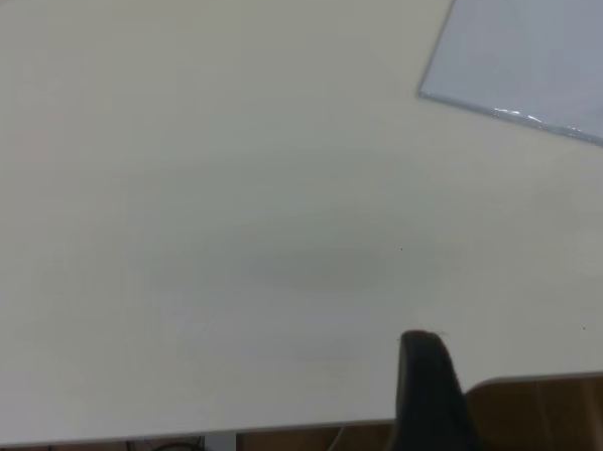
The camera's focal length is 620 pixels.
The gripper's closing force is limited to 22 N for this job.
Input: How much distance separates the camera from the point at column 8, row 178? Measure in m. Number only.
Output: 0.55
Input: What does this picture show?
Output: It looks down on a mostly bare, pale tabletop with a flat, light grey item at the upper right, a dark gripper finger at the bottom, and a brown area beyond the table's edge.
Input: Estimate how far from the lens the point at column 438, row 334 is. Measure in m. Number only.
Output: 0.47
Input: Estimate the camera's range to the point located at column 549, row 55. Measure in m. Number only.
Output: 0.58
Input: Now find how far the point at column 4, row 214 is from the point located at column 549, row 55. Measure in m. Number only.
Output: 0.51
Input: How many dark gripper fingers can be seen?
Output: One
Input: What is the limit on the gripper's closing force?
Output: The closing force is limited to 22 N.
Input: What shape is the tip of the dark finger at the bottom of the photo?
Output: Blunt, with rounded corners
